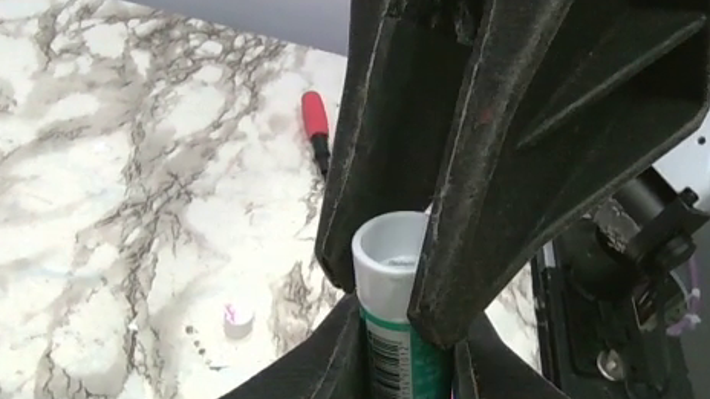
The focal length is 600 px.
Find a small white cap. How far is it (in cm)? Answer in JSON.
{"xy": [239, 314], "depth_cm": 42.5}
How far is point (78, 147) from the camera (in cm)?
49.8
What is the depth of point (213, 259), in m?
0.47
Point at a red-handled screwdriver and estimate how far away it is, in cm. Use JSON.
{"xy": [314, 112], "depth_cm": 58.1}
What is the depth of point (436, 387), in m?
0.13
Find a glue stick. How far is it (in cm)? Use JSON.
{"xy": [409, 369], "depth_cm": 12.2}
